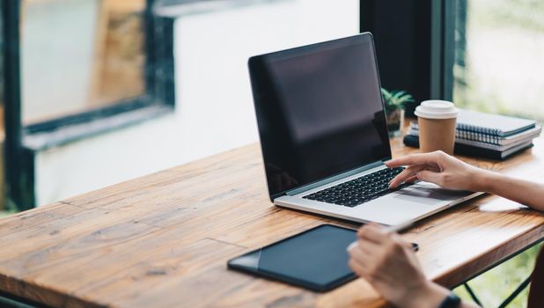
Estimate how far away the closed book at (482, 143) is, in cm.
223.2
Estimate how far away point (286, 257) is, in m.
1.676
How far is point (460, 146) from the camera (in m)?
2.239
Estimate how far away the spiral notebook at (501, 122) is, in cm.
227.1
